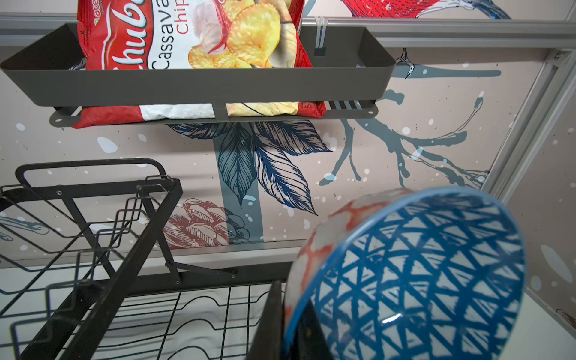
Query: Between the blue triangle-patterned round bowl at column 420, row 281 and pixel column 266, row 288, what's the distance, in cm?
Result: 31.3 cm
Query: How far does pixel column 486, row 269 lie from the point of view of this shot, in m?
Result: 0.098 m
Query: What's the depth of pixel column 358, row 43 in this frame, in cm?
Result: 30.4 cm
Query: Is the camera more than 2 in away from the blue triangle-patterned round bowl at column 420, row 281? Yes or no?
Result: yes
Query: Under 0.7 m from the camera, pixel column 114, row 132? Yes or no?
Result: yes
